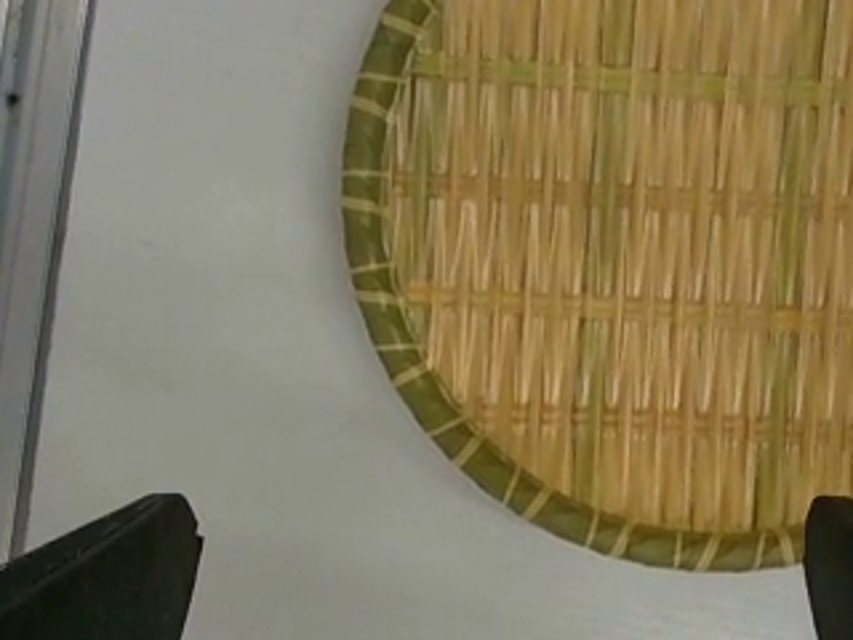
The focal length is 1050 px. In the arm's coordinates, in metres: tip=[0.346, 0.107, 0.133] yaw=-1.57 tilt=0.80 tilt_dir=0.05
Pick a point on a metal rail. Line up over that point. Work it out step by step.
Metal rail: at (14, 153)
Where the gripper would land: (550, 432)
Error right in the picture ≈ -0.163 m
Error up in the picture ≈ 0.077 m
Picture right, in the arm's axes = (cos(yaw), sin(yaw)) = (cos(-1.57), sin(-1.57)) = (0.001, -1.000)
Picture up, in the arm's axes = (-sin(yaw), cos(yaw)) = (1.000, 0.001)
Move = error right * picture right + error up * picture up = -0.163 * (0.001, -1.000) + 0.077 * (1.000, 0.001) = (0.077, 0.163) m
Target = tip + move = (0.346, 0.107) + (0.077, 0.163) = (0.423, 0.270) m
Distance to move = sqrt(0.077^2 + 0.163^2) = 0.180 m
Lined up before the move (within 0.02 m)? 0.180 >= 0.02, so no
